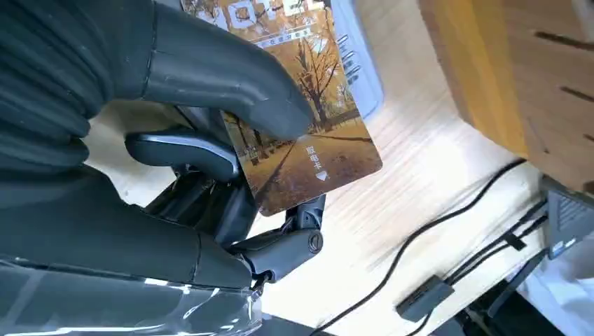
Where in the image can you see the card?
(316,152)

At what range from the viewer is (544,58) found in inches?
6.36
